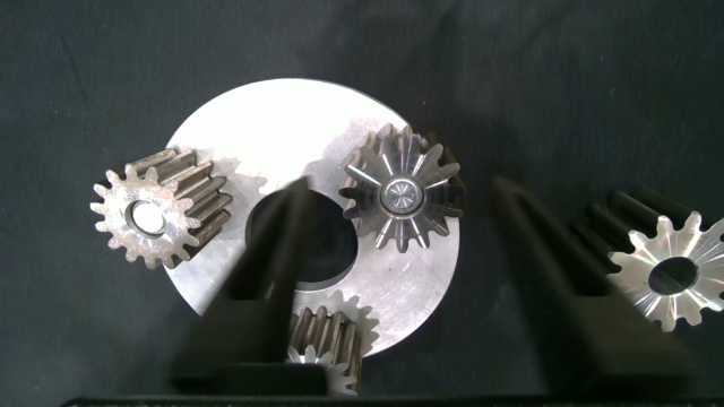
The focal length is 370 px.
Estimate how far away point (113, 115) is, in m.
0.154
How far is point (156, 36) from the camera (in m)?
0.142
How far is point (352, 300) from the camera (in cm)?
17.0
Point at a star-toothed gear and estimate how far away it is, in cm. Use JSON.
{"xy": [162, 205], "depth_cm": 13.1}
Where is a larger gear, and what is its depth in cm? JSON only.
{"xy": [690, 247], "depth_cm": 12.3}
